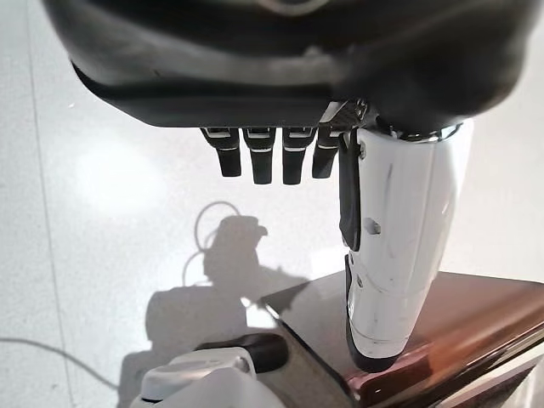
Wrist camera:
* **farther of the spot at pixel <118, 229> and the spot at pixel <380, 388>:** the spot at pixel <118, 229>
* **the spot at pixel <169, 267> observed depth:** 53.3 cm
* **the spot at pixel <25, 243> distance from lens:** 49.7 cm
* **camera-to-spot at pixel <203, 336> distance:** 51.6 cm
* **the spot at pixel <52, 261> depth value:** 49.9 cm
